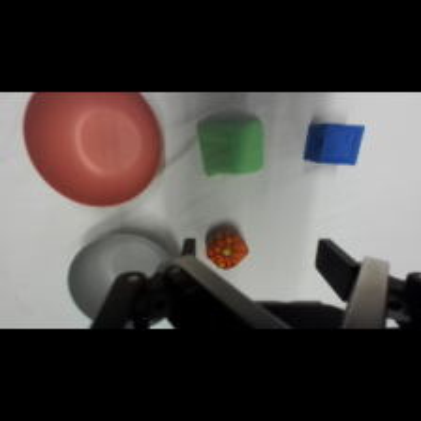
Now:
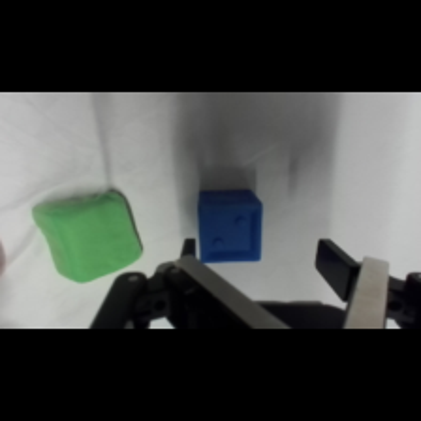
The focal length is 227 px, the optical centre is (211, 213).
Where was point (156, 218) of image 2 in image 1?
[277, 142]
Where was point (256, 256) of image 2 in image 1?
[353, 161]
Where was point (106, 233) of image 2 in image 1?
[254, 143]
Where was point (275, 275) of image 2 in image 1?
[342, 191]
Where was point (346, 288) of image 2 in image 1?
on the gripper
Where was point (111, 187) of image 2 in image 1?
[254, 114]
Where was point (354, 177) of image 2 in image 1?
[402, 127]
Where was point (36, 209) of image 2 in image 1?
[200, 124]
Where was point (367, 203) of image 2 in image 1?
[407, 146]
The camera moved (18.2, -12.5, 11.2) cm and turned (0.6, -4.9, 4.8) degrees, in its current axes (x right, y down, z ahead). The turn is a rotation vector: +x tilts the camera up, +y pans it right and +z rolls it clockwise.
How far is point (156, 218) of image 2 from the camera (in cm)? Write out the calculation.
Same point in image 1: (277, 142)
Lens distortion: small
With the camera's turn undone = (277, 142) rotated by (-0.6, 4.9, -4.8) degrees = (292, 136)
Parallax in x = 292 - 156 = 136 px
Pixels from centre = 292 - 211 = 81 px
Depth = (focal length · move right - pixels from centre · move ahead) / parallax = (227 · 18.2 - 81 · 11.2) / 136 = (4131.4 - 907.2) / 136 = 3224.2 / 136 = 23.7 cm
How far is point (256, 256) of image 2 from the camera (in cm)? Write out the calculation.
Same point in image 1: (353, 161)
Lens distortion: small
With the camera's turn undone = (353, 161) rotated by (-0.6, 4.9, -4.8) degrees = (376, 147)
Parallax in x = 376 - 256 = 120 px
Pixels from centre = 376 - 211 = 165 px
Depth = (focal length · move right - pixels from centre · move ahead) / parallax = (227 · 18.2 - 165 · 11.2) / 120 = (4131.4 - 1848) / 120 = 2283.4 / 120 = 19.0 cm
